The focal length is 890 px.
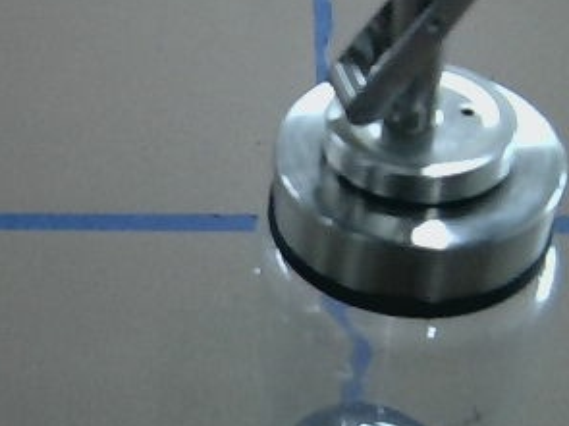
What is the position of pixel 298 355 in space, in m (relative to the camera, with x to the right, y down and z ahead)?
(0.003, 0.029, 0.179)

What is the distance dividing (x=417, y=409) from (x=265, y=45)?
1.069 ft

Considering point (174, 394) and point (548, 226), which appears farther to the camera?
point (174, 394)

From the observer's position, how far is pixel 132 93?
0.44m

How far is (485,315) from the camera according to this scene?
160 mm

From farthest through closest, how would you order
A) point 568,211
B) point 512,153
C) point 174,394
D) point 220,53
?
point 220,53 > point 568,211 > point 174,394 > point 512,153

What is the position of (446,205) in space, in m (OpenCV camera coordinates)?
(0.027, -0.001, 0.153)

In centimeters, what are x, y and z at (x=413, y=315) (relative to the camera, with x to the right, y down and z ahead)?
(2.2, 1.8, 15.8)

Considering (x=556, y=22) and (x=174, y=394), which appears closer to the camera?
(x=174, y=394)

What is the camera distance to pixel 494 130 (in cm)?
15.9

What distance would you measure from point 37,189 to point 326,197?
10.45 inches

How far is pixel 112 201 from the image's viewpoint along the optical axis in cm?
38.9

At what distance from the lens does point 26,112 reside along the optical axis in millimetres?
431

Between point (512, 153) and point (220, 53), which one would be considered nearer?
point (512, 153)

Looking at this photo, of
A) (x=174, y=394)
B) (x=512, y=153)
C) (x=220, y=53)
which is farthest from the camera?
(x=220, y=53)

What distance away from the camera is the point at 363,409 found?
0.593 feet

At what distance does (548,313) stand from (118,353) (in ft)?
0.54

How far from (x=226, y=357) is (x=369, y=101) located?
0.651 feet

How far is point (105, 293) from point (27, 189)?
0.07 meters

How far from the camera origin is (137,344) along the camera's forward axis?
33.4 cm

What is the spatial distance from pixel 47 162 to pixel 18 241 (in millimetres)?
51

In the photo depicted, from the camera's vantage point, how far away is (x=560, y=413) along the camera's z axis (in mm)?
322

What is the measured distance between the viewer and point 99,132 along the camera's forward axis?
423 millimetres
